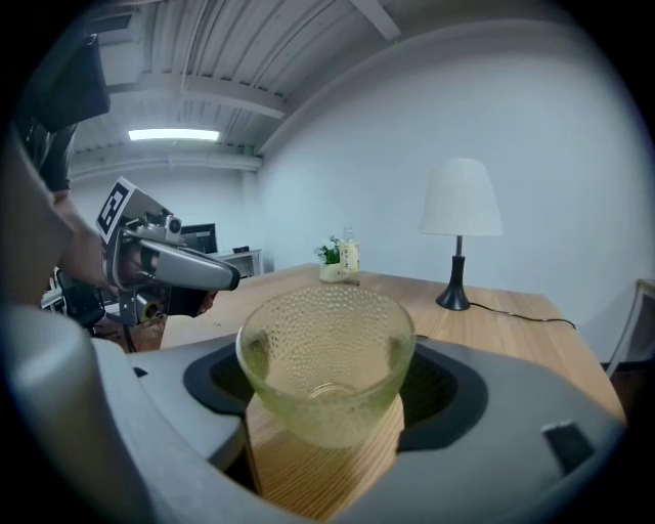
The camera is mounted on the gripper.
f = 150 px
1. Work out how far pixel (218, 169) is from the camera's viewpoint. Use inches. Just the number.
88.4
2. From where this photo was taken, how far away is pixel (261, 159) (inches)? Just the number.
86.7
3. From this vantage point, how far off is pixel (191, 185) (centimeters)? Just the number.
200.5
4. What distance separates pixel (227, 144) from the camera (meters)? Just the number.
2.100
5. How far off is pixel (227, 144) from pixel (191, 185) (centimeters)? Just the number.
95.0
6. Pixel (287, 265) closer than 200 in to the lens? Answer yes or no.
yes
